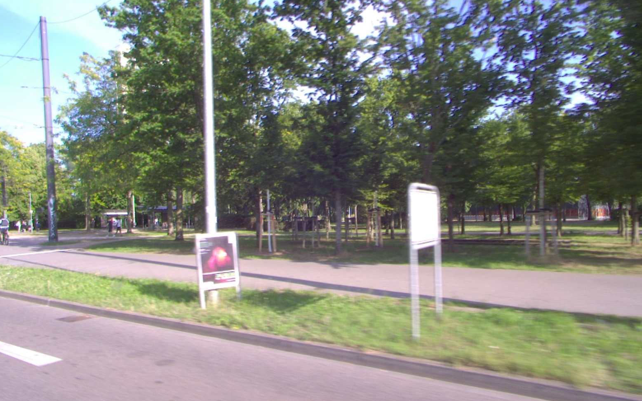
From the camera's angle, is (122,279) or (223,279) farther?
(122,279)

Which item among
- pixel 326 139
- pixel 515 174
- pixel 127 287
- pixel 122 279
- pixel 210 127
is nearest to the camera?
pixel 210 127

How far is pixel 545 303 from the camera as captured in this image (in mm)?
5934

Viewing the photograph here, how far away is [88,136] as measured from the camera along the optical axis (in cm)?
2234

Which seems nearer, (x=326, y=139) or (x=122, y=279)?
(x=122, y=279)

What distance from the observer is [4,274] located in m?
11.2

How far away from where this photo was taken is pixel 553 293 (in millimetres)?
6628

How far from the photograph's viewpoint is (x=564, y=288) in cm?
695

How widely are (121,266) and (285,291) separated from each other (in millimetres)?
7255

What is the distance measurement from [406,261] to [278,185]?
9.05 meters

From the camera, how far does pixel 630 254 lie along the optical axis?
12.4 meters

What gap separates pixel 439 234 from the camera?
17.6 ft

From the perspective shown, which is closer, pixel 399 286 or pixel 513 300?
pixel 513 300

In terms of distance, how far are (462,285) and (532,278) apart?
1.62m

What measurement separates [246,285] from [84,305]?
292 centimetres

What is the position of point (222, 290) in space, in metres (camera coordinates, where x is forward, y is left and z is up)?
(7.56, 1.86, -1.64)

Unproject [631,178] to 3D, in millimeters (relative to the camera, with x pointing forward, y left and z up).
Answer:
(9759, -7452, 502)

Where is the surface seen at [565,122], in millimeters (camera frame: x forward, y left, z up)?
(10612, -6324, 1931)

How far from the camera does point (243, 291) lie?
760 cm

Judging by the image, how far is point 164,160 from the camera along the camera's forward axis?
15259 mm

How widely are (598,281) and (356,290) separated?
4.50m

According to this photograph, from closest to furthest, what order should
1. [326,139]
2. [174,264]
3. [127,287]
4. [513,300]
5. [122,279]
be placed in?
[513,300], [127,287], [122,279], [174,264], [326,139]

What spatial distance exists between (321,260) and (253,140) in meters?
7.34
